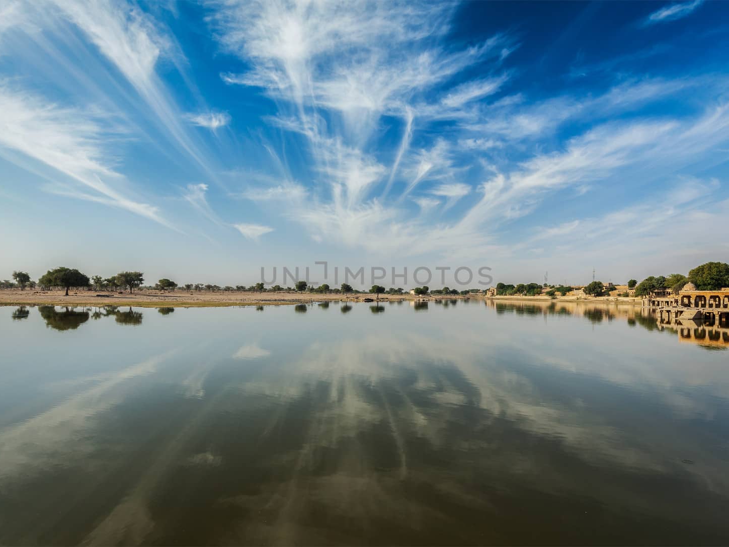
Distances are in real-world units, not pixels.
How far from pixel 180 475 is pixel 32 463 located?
4.86m

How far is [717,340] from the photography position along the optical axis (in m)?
37.7

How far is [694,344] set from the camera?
3431 cm

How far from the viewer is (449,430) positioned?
487 inches

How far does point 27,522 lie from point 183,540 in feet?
12.4

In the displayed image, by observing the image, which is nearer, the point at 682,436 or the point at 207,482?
the point at 207,482

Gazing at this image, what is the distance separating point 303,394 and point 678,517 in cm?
1397

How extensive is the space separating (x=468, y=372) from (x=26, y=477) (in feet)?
67.6

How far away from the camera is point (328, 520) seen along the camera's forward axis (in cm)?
742

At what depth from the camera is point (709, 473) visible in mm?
9524

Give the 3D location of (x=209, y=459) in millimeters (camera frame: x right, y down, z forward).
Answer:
(-4800, 5849, 10255)

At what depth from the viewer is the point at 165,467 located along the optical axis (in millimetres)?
9760

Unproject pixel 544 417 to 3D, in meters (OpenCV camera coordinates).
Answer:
(7.91, 6.37, 13.88)

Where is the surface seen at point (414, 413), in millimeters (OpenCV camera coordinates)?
(2238, 6258, 14214)

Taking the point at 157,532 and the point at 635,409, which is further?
the point at 635,409

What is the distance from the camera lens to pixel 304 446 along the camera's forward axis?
11.1 m

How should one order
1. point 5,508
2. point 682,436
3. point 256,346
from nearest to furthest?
point 5,508
point 682,436
point 256,346

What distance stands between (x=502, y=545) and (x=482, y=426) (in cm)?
637

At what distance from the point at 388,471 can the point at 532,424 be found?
7.22m

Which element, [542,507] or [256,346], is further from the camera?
[256,346]

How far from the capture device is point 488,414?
14170 mm

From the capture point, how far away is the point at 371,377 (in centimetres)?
2010

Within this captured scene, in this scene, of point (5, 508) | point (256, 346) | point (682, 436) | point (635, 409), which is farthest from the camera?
point (256, 346)
